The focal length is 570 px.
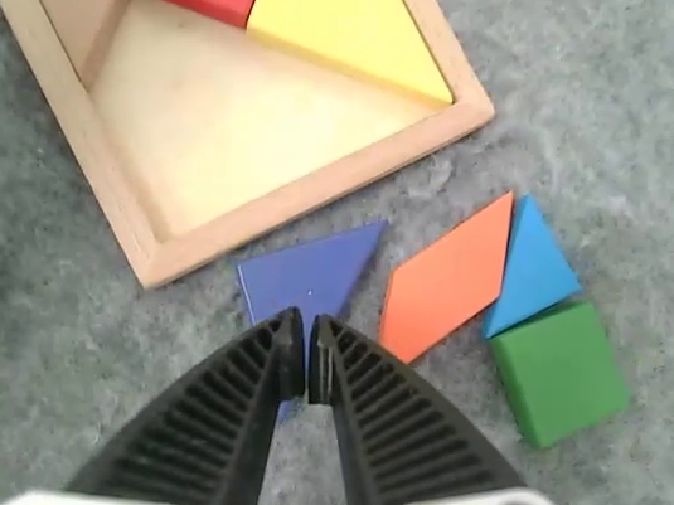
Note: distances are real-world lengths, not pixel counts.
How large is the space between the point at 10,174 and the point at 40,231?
0.062 ft

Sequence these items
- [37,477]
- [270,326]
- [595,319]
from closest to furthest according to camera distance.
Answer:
[270,326] → [37,477] → [595,319]

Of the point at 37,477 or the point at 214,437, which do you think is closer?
the point at 214,437

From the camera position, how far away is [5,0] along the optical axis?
0.164m

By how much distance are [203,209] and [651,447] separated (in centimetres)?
16.5

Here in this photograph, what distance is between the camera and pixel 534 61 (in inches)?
7.77

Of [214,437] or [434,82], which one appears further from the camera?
[434,82]

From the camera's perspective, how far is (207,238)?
6.53 inches

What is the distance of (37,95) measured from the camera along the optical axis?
0.171 metres

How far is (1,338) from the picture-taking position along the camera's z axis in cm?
16.2

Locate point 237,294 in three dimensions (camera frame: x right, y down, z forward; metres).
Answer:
(-0.030, 0.013, 0.174)

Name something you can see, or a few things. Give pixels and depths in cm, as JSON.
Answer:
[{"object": "green square", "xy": [558, 372], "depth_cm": 17.6}, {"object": "dark blue triangle", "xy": [310, 277], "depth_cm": 17.0}, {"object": "square wooden tray", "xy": [77, 112], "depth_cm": 16.4}, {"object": "light blue triangle", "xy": [533, 266], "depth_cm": 18.0}, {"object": "orange parallelogram", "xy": [450, 280], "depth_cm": 17.5}]

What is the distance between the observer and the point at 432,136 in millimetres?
181

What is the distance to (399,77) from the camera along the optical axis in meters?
0.180

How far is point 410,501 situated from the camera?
79mm

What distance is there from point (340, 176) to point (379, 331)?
0.050m

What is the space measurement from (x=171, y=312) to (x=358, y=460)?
99 millimetres

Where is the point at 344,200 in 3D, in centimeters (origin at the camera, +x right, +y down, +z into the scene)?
(0.2, -1.7, 18.2)
